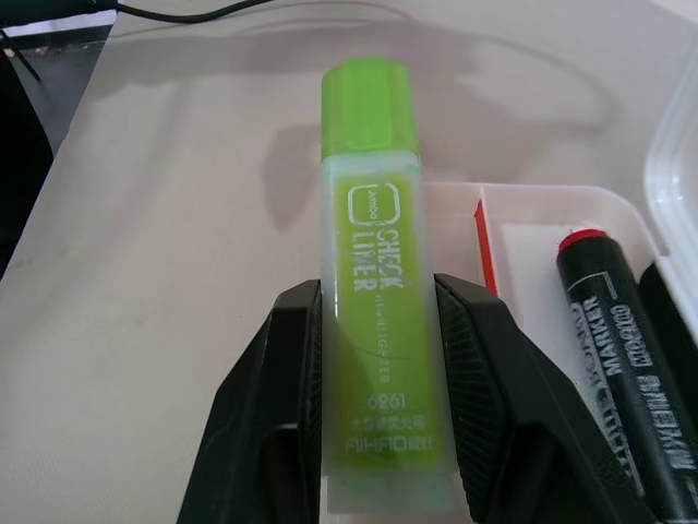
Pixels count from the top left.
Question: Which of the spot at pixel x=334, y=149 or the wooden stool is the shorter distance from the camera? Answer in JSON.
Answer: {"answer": null}

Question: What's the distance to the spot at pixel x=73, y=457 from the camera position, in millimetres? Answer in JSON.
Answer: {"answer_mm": 122}

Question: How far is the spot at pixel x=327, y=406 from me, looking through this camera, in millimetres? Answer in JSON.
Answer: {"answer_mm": 80}

